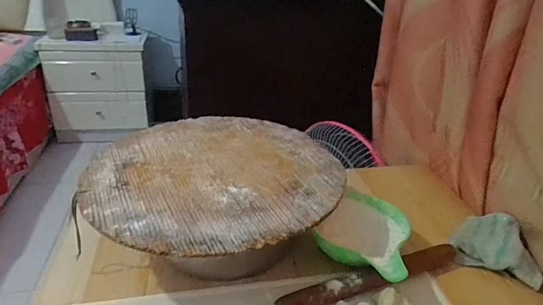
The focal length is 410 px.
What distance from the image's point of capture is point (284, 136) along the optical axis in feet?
2.28

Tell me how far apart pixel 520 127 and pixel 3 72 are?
167.9cm

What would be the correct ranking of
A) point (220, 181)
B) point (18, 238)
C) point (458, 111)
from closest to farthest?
1. point (220, 181)
2. point (458, 111)
3. point (18, 238)

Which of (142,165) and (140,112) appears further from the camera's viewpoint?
(140,112)

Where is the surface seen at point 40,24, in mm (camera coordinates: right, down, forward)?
(-1115, -620, 1970)

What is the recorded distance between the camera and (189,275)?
1.873 ft

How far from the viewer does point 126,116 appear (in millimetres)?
2021

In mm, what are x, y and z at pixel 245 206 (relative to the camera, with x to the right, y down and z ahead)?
(-32, 68, 507)

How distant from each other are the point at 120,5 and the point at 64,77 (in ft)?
1.59

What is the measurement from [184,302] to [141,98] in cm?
162.1

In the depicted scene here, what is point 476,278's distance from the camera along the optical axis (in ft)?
1.94

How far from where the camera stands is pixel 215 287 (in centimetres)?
55.8

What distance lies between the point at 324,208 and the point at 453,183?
0.41 metres

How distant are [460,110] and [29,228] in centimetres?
143.9

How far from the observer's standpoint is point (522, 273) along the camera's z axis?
0.59m

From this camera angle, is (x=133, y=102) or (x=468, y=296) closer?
(x=468, y=296)

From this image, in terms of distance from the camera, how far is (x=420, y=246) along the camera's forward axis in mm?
648

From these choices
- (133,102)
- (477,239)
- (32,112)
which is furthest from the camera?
(133,102)

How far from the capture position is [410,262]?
593 millimetres

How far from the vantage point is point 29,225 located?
146.3 cm

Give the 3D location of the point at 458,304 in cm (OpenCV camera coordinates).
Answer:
(25.5, 20.7, 55.5)

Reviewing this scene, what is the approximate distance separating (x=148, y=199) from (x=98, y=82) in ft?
5.23

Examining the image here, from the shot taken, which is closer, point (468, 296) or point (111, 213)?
point (111, 213)
